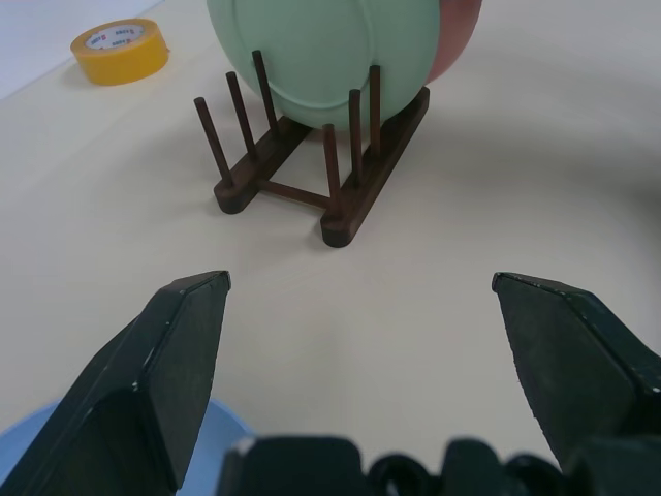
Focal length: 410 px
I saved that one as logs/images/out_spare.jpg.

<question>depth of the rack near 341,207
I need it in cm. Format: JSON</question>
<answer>{"result_cm": 26.7}</answer>
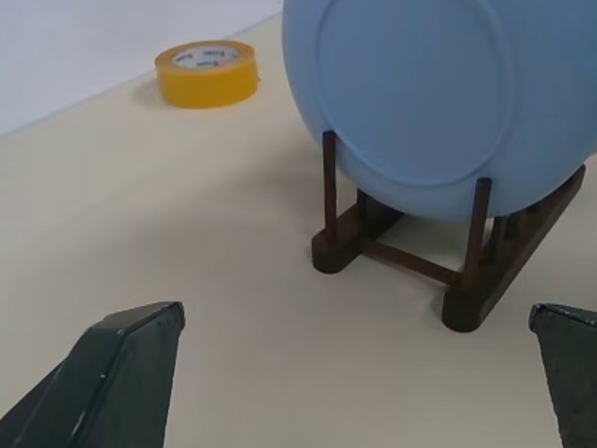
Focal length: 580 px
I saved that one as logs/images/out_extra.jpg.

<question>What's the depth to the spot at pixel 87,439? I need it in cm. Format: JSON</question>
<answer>{"result_cm": 6.0}</answer>
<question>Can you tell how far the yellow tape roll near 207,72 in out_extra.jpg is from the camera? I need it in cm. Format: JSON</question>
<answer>{"result_cm": 55.8}</answer>
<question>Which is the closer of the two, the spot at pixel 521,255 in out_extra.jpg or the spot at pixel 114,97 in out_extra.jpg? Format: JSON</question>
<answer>{"result": "spot at pixel 521,255 in out_extra.jpg"}</answer>
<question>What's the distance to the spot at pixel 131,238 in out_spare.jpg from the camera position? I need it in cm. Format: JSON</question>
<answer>{"result_cm": 29.9}</answer>
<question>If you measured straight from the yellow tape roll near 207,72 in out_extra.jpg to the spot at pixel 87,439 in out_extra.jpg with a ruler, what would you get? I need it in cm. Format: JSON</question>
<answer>{"result_cm": 52.8}</answer>
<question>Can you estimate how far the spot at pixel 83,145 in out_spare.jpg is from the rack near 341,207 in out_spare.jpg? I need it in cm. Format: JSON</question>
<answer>{"result_cm": 28.0}</answer>
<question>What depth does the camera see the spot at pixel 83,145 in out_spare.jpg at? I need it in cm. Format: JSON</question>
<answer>{"result_cm": 38.6}</answer>
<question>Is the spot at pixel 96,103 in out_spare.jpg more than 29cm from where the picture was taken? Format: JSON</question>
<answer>{"result": true}</answer>
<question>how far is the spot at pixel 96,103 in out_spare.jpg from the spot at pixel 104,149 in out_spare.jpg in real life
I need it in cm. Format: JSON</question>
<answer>{"result_cm": 9.9}</answer>
